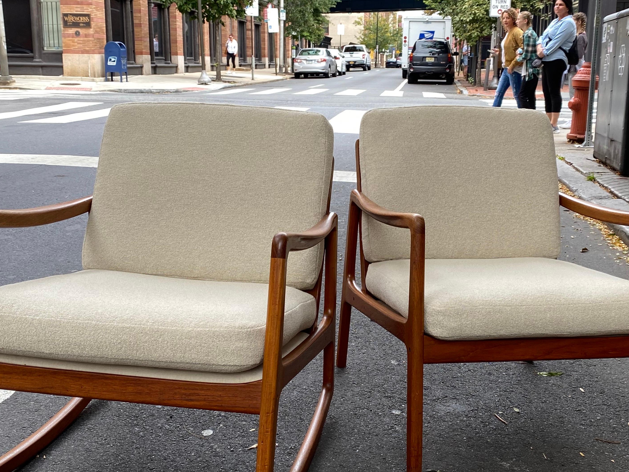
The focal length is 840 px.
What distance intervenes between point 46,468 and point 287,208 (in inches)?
47.3

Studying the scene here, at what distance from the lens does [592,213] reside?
3209 millimetres

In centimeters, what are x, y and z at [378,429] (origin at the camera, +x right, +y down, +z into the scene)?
(24, 71, 307)

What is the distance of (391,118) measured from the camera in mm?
3458

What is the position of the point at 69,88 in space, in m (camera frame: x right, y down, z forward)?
(-7.18, -4.32, 25.33)

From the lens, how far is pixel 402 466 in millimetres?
2767

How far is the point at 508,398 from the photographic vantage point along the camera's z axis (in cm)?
336

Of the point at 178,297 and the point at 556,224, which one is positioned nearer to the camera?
the point at 178,297

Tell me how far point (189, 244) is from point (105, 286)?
1.53ft

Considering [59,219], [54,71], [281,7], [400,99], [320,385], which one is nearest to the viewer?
[59,219]

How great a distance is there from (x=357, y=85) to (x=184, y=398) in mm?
30426

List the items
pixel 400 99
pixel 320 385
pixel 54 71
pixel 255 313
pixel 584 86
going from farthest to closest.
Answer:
pixel 54 71 → pixel 400 99 → pixel 584 86 → pixel 320 385 → pixel 255 313

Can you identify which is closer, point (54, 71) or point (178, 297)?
point (178, 297)

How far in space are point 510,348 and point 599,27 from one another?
8.23 m

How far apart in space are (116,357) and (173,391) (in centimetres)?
18

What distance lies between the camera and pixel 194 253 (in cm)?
313

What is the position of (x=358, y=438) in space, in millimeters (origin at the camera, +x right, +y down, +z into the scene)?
(156, 727, 2996)

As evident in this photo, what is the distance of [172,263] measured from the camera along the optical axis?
314 centimetres

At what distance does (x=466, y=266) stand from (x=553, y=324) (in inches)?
24.4

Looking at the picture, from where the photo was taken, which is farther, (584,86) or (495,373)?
(584,86)

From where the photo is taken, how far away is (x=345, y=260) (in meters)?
3.60

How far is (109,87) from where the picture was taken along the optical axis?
83.2 feet

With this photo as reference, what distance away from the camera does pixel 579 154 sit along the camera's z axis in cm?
1033
